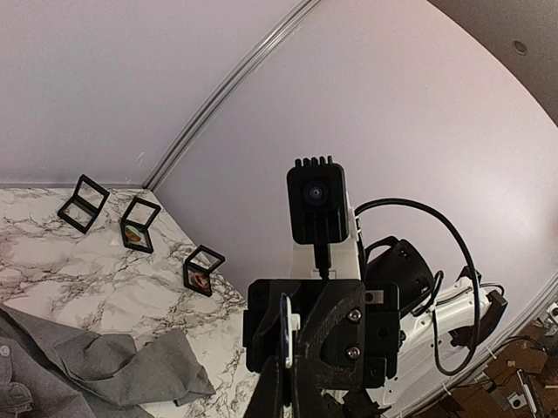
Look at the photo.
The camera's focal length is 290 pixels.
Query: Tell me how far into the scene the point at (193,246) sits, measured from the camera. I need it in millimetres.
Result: Approximately 745 mm
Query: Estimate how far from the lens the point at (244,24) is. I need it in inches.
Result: Approximately 24.1 in
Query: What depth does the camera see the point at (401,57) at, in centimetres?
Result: Approximately 63.7 cm
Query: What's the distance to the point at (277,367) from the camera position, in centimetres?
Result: Approximately 8.2 cm
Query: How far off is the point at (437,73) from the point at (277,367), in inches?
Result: Approximately 30.4 in
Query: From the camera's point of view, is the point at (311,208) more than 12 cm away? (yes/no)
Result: Yes
